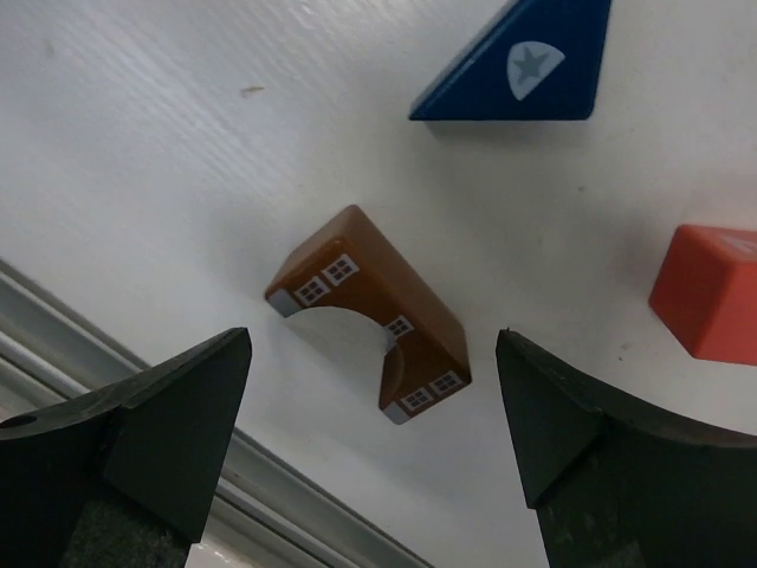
Which side of the red cube located at (x=703, y=298), right or left from the camera's view, is farther from the brown block located at (x=348, y=266) for a hand to reach in?

right

Suppose the image is cut in two down the middle and only the left piece is saved. Is the red cube located at (x=703, y=298) in the saved piece?

no

